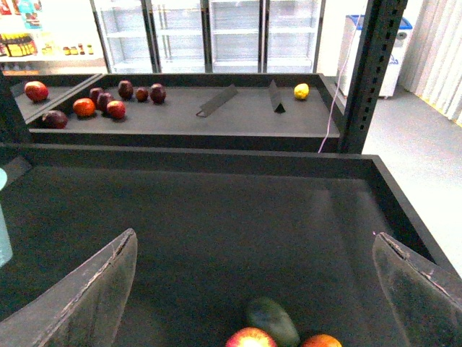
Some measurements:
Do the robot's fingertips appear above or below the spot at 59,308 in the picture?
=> above
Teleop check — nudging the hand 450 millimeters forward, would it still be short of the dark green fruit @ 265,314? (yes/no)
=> no
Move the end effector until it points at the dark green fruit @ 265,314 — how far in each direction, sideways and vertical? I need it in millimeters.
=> right by 46 millimeters; down by 347 millimeters
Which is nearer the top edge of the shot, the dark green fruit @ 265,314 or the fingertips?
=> the fingertips
